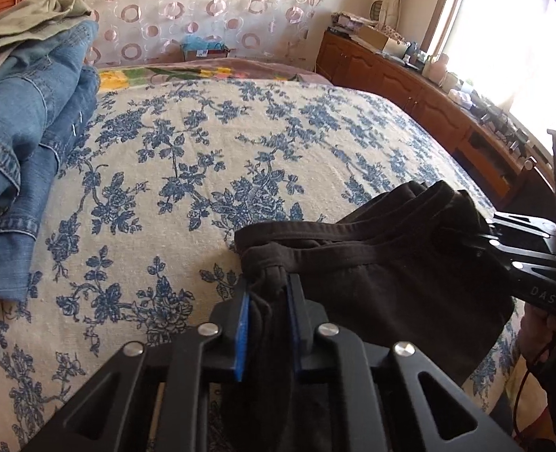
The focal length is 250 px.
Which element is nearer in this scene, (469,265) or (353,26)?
(469,265)

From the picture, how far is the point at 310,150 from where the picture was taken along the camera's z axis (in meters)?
0.231

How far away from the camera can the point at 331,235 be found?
14.6 cm

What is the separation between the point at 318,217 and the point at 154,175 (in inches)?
4.99

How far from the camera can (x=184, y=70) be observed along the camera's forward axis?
937mm

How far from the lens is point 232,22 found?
139.1 cm

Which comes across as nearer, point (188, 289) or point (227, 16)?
point (188, 289)

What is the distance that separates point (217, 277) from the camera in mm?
133

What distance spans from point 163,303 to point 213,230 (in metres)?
0.056

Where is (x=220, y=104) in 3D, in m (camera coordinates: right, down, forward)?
(-0.065, -0.139, 0.254)

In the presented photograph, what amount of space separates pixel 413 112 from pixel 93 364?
64.28 inches

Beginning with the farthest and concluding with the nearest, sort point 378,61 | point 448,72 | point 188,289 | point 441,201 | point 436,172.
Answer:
point 378,61 > point 448,72 > point 436,172 > point 441,201 > point 188,289

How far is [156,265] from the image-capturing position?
12.8 centimetres

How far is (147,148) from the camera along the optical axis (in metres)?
0.184

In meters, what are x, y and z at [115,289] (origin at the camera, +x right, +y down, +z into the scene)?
(-0.089, 0.036, 0.112)

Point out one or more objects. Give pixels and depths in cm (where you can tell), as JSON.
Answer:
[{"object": "dark pants", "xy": [394, 248], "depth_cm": 14.8}, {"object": "bed", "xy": [201, 143], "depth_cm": 20.2}, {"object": "wooden cabinet", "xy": [414, 86], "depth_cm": 114.6}, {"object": "stacked jeans", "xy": [23, 119]}]

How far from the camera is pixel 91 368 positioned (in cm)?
8.2

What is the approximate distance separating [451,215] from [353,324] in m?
0.104
